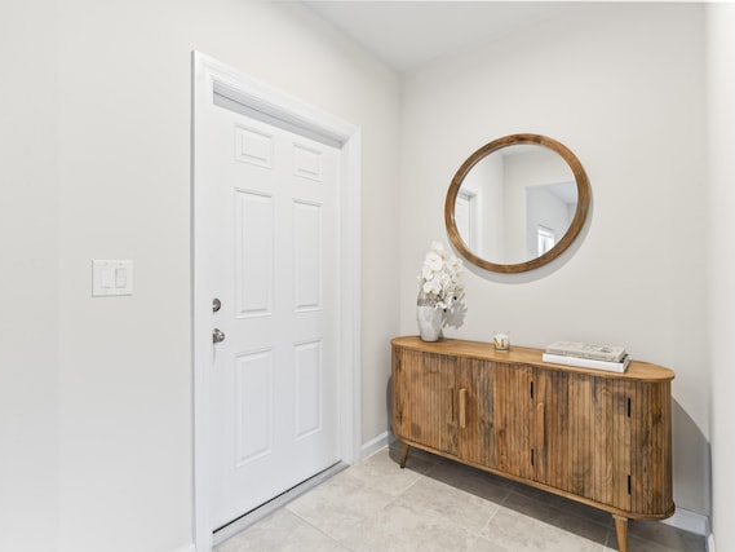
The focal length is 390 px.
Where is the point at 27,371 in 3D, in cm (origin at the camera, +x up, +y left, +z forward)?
(-29, 104, 114)

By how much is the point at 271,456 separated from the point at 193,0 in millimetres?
2105

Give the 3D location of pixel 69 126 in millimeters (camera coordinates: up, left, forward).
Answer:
(487, 971, 1223)

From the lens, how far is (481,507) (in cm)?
194

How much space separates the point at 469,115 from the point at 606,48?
0.73 metres

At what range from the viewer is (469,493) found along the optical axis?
6.80 ft

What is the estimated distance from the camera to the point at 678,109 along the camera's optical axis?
1.80 m

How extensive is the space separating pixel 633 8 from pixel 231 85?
1944 mm

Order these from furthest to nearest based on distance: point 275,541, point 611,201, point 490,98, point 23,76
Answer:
point 490,98, point 611,201, point 275,541, point 23,76

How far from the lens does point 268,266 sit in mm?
1961

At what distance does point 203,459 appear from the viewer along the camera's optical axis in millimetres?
1573

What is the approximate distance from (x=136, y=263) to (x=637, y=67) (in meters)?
2.40

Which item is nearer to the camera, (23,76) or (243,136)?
(23,76)

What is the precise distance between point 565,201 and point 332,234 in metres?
1.29

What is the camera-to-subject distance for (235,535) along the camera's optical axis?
1.68 m

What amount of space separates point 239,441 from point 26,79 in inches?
63.3

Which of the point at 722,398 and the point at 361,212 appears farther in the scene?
the point at 361,212

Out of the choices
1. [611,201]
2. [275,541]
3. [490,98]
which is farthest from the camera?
[490,98]

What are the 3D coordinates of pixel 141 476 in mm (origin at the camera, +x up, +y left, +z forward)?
(-739, 836, 1399)

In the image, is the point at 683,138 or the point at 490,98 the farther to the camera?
the point at 490,98

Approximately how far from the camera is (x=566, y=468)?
172cm

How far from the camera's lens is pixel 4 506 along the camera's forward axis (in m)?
1.10

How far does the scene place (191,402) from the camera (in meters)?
1.55
